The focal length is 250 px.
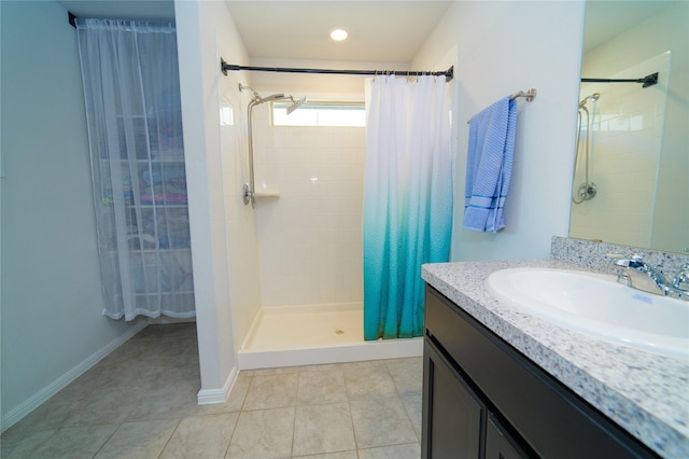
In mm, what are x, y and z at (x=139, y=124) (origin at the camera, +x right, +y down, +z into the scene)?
(-1465, -750, 1757)

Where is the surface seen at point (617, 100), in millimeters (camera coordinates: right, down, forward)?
(875, -412, 788)

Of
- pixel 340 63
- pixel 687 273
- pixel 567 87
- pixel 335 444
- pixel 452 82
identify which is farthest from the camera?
pixel 340 63

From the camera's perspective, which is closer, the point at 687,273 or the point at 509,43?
the point at 687,273

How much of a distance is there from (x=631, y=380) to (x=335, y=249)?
7.44 ft

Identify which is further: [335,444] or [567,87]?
[335,444]

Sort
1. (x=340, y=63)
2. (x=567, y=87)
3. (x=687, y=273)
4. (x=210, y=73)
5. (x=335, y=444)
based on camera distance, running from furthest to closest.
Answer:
(x=340, y=63)
(x=210, y=73)
(x=335, y=444)
(x=567, y=87)
(x=687, y=273)

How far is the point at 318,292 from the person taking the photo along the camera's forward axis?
100 inches

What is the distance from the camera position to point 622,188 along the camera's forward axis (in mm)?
784

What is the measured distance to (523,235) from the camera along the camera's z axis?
44.5 inches

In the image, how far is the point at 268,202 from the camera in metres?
2.42

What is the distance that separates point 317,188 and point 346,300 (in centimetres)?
119

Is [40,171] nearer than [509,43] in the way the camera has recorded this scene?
No

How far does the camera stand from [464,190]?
1.58 metres

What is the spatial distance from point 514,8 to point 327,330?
2.40 m

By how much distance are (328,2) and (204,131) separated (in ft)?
4.00

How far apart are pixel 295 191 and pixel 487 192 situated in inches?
68.1

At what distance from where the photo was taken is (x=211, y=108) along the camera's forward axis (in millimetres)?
1367

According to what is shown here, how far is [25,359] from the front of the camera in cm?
131

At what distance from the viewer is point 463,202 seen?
160 cm

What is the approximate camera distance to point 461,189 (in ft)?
5.33

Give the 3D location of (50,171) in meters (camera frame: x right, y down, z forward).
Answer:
(-1.75, -0.34, 1.46)

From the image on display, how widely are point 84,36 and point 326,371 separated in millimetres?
2805
